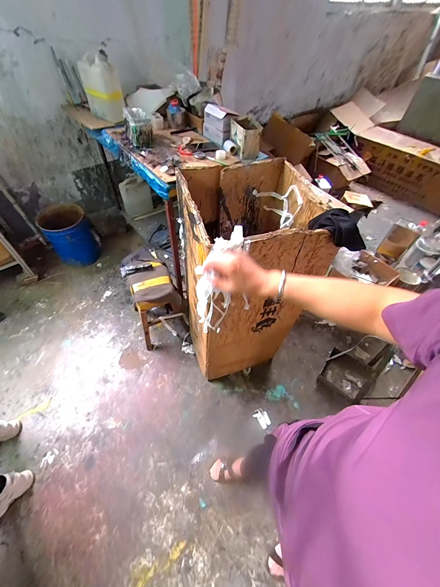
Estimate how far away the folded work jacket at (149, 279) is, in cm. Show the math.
Opposite edges: (143, 247), (174, 312)
True size ≈ 36.4 cm
Size in the image = √((174 - 143)² + (312 - 247)²) = 72 px
Focal length ≈ 240 px
Depth = focal length · true size / size in the image = 240 · 36.4 / 72 = 121.3 cm
